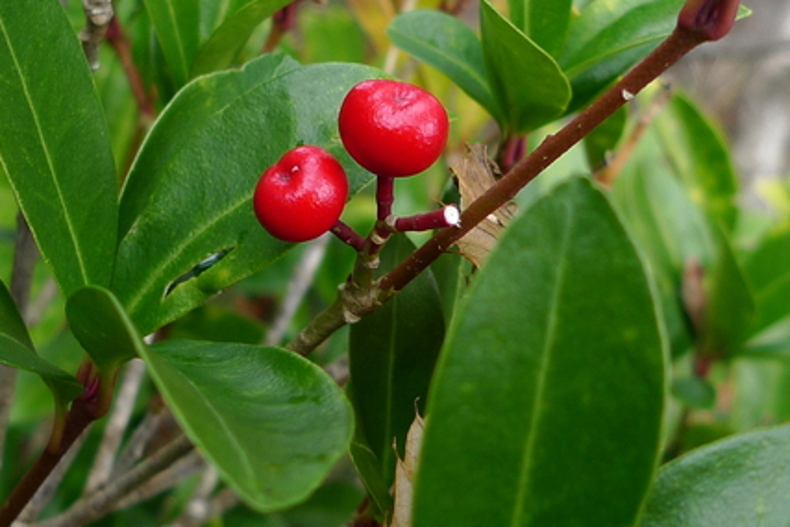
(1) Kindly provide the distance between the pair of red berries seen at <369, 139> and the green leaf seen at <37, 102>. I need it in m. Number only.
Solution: 0.030
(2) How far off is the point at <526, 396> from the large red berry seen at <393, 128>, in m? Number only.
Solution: 0.024
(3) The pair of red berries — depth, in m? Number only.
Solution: 0.103
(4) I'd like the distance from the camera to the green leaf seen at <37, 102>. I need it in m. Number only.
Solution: 0.112
